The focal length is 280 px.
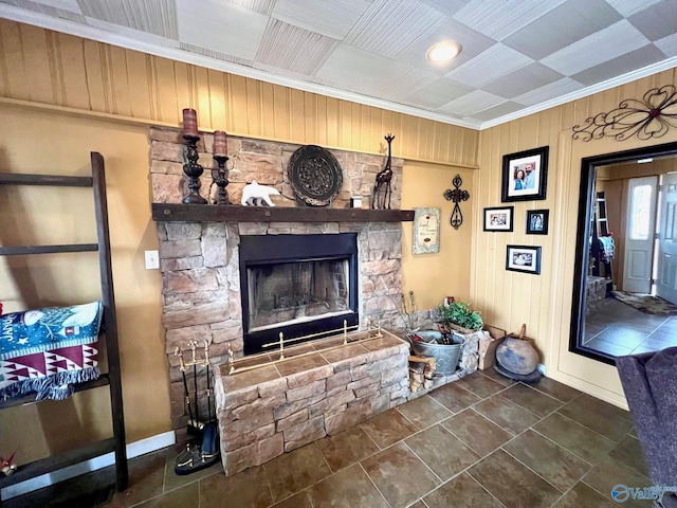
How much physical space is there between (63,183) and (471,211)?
3.48m

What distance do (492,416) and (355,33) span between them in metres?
2.79

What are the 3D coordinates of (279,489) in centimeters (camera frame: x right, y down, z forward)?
(-33, 133, 158)

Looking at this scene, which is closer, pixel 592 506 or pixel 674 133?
pixel 592 506

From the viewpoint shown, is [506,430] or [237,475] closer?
[237,475]

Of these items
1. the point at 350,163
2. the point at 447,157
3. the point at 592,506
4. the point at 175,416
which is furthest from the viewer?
the point at 447,157

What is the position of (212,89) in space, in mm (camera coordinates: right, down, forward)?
(-845, -1100, 1872)

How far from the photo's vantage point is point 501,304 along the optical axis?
3049 mm

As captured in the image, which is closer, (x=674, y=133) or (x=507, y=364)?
(x=674, y=133)

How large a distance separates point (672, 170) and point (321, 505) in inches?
166

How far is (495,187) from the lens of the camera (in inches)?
119

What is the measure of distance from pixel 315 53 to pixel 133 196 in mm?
1458

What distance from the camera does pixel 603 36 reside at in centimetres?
165

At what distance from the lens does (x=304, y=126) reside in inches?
86.7

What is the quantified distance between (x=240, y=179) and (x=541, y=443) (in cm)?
274

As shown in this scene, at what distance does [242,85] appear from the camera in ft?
6.43

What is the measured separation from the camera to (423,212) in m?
2.89

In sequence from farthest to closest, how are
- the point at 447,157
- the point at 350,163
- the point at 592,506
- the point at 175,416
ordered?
1. the point at 447,157
2. the point at 350,163
3. the point at 175,416
4. the point at 592,506

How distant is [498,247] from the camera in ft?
9.97

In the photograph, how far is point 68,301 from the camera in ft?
5.36

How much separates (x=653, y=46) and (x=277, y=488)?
349cm

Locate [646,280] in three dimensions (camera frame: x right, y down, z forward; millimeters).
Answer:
(3288, 288, 2986)

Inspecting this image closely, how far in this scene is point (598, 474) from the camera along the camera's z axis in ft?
5.38
